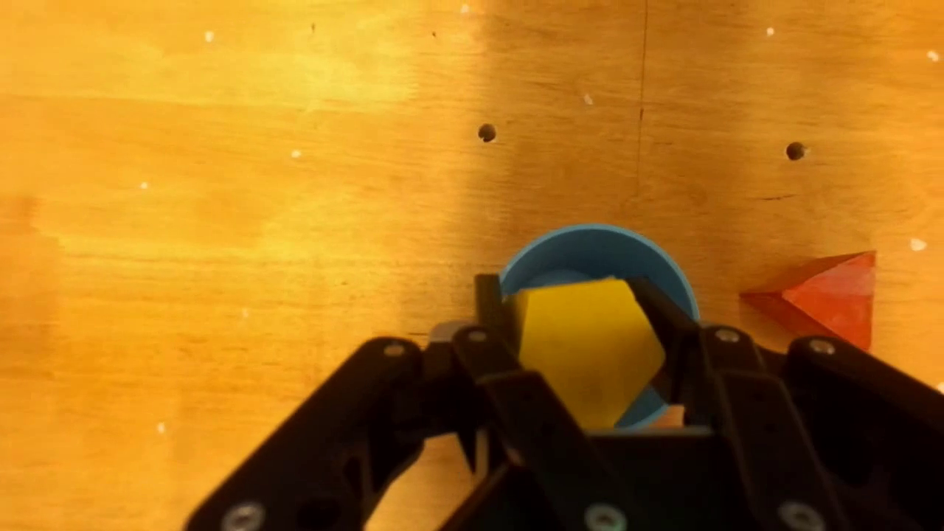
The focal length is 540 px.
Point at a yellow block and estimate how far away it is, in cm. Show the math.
Location: (591, 345)
Edges: (553, 286), (624, 410)
Span in pixels = √((624 - 553)² + (410 - 286)²) = 143 px
True span ≈ 3.7 cm
Depth = focal length · true span / span in pixels = 540 · 3.7 / 143 = 14.0 cm
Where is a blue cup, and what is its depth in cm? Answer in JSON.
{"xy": [581, 253], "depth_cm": 21.2}
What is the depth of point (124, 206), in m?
0.292
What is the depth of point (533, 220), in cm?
27.9
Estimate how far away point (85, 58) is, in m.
0.303
